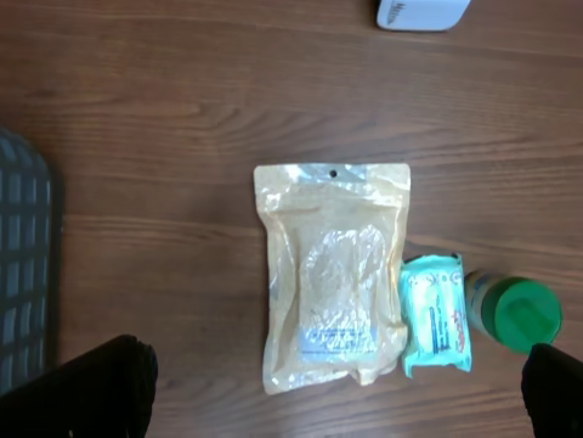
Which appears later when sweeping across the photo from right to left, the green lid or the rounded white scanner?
The rounded white scanner
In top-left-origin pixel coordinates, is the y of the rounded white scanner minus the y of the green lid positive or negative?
Negative
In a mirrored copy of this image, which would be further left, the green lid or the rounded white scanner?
The green lid
